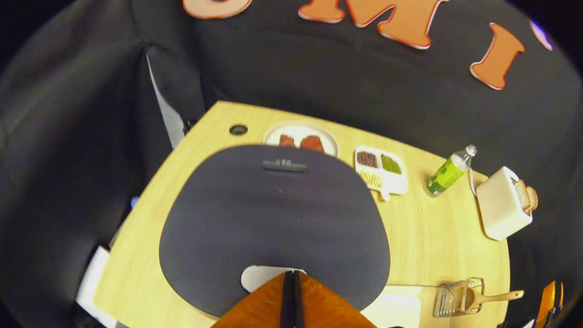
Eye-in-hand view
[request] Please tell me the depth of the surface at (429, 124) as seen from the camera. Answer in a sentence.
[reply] Its depth is about 23.1 inches.
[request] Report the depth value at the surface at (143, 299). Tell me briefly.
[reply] Approximately 10.1 inches.
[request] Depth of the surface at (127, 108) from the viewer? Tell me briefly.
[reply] Depth: 26.2 inches.
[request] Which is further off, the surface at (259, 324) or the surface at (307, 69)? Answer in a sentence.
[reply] The surface at (307, 69) sits farther back.
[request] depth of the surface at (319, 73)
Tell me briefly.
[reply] Maybe 22.9 inches.
